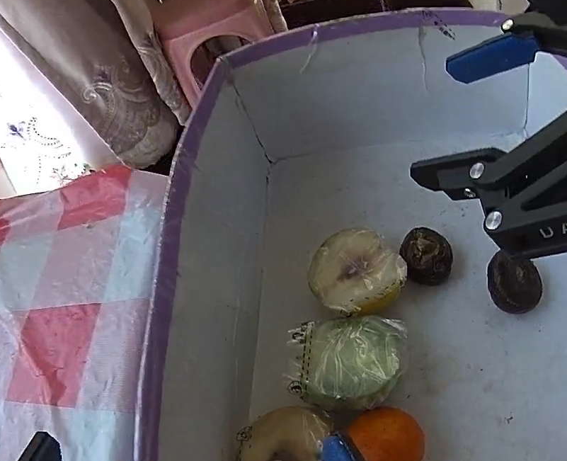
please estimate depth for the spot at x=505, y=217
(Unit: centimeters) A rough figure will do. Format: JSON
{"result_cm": 13}
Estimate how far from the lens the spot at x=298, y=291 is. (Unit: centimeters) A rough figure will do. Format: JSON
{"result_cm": 31}
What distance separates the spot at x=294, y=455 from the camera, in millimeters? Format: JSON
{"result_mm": 207}
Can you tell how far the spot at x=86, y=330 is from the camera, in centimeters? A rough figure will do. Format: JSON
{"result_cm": 20}
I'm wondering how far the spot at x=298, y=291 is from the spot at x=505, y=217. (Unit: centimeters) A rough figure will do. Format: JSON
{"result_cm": 19}
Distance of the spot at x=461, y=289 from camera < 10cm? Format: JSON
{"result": false}
